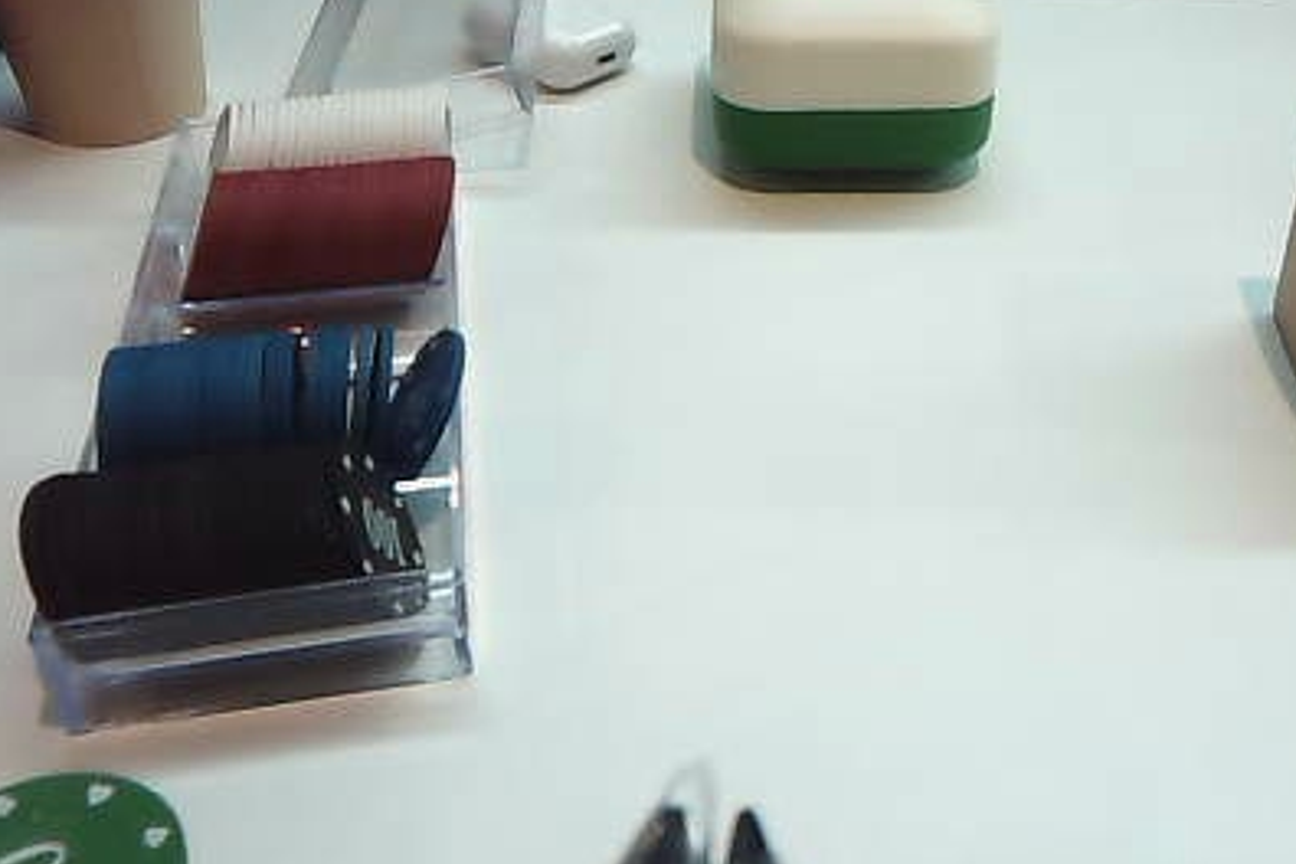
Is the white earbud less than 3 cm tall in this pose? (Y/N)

Y

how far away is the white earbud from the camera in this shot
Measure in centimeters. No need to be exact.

50

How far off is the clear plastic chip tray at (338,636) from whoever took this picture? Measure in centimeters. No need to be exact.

28

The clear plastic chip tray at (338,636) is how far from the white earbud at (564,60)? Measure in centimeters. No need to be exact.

27

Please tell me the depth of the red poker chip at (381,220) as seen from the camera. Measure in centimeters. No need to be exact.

37

